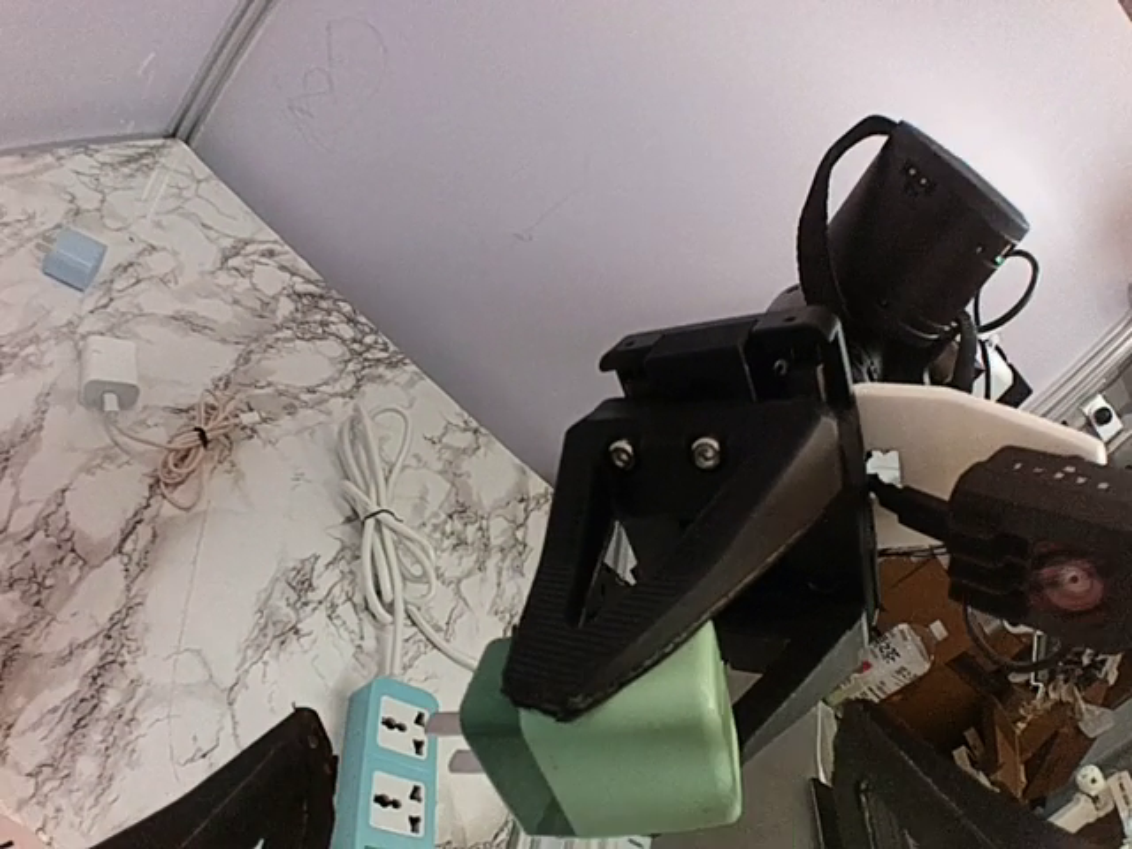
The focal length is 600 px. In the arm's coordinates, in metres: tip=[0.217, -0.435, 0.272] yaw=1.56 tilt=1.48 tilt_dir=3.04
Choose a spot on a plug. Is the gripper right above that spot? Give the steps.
Plug: pixel (108, 363)
Spot straight below the gripper: (583, 747)
Gap right in the image ≈ -0.212 m
Gap up in the image ≈ 0.241 m
Image right, in the arm's axes = (cos(yaw), sin(yaw)) = (cos(1.56), sin(1.56)) = (0.011, 1.000)
Image up, in the arm's axes = (-sin(yaw), cos(yaw)) = (-1.000, 0.011)
Move = gap right · image right + gap up · image up = -0.212 · (0.011, 1.000) + 0.241 · (-1.000, 0.011) = (-0.243, -0.209) m
Goal = tip + move = (0.217, -0.435) + (-0.243, -0.209) = (-0.026, -0.644) m
Distance to move = √((-0.243)² + (-0.209)²) = 0.321 m
Lined up (within 0.02 m)? 0.321 ≥ 0.02, so no
